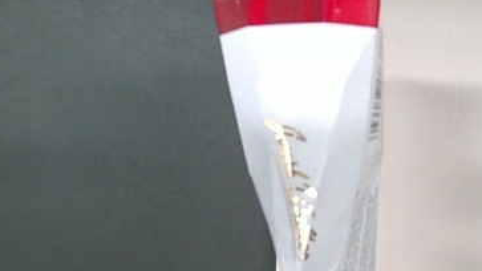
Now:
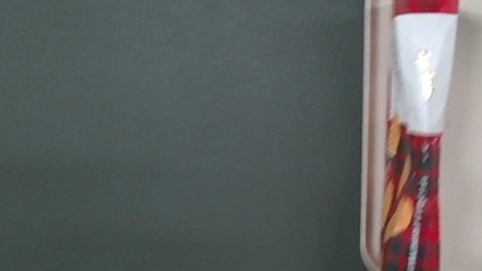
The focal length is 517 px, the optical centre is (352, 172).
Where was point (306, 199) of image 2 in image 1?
[210, 247]
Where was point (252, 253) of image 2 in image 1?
out of view
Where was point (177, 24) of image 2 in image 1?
[52, 33]
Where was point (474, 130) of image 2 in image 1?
[408, 172]
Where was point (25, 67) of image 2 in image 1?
out of view
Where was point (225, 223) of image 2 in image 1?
out of view
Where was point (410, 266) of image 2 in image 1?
out of view
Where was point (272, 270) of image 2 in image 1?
out of view
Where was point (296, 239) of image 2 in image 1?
out of view
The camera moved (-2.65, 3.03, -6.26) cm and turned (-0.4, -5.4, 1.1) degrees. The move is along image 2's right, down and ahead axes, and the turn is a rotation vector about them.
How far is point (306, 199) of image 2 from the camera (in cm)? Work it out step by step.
Same point in image 1: (210, 247)
Lens distortion: small
Corrected for the turn = (210, 247) rotated by (0.4, 5.4, -1.1) degrees = (263, 244)
Parallax in y = 244 - 199 = 45 px
Pixels from centre = 244 - 172 = 72 px
Depth = (focal length × move down - pixels from centre × move ahead) / parallax = (517 × 3.03 - 72 × (-6.26)) / 45 = (1566.51 - (-450.72)) / 45 = 2017.23 / 45 = 44.8 cm
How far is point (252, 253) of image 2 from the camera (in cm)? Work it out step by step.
Same point in image 1: out of view, so can't triangulate
Depth by eye ≈ 46.0 cm
